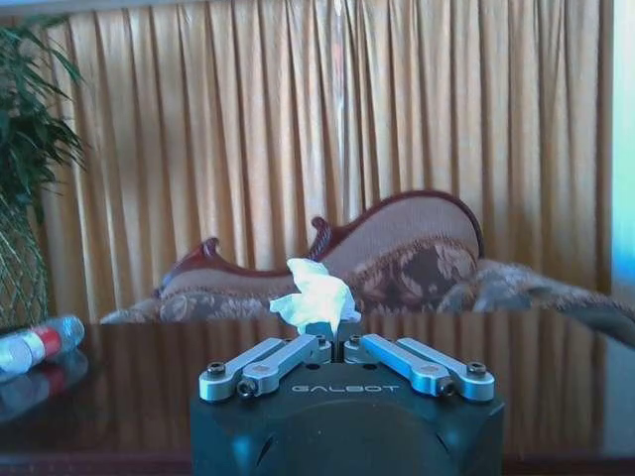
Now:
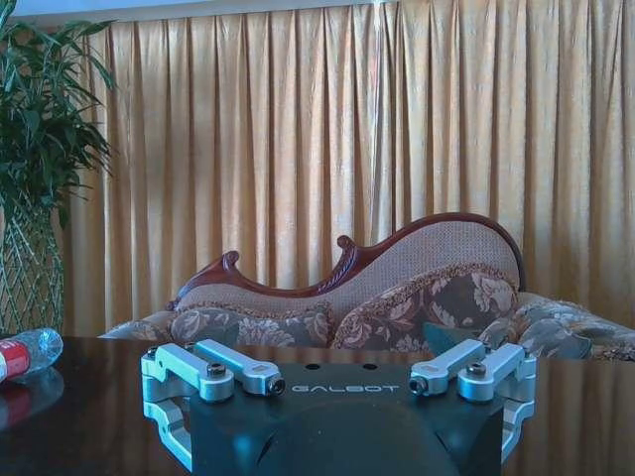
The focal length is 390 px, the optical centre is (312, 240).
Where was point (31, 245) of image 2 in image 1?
[11, 244]
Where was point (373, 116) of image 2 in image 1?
[339, 100]
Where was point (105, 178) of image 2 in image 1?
[77, 171]
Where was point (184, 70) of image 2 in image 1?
[149, 60]
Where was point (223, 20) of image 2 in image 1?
[186, 8]
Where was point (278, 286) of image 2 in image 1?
[257, 267]
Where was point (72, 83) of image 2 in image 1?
[36, 78]
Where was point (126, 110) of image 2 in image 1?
[93, 102]
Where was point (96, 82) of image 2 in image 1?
[60, 75]
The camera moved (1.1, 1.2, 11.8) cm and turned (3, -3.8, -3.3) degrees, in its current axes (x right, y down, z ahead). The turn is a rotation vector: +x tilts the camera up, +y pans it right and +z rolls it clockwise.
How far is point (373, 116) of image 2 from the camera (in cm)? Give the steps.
Match in image 1: (339, 100)
Lens distortion: small
Corrected for the turn = (339, 100) rotated by (-3, 3.8, 3.3) degrees = (372, 124)
Shift in y = 124 − 116 = 8 px, too small to triangulate
Estimated depth ≈ 234.1 cm
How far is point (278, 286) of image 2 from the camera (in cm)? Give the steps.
Match in image 1: (257, 267)
Lens distortion: small
Corrected for the turn = (257, 267) rotated by (-3, 3.8, 3.3) degrees = (281, 285)
Shift in x = 281 − 278 = 3 px, too small to triangulate
Estimated depth ≈ 246.0 cm
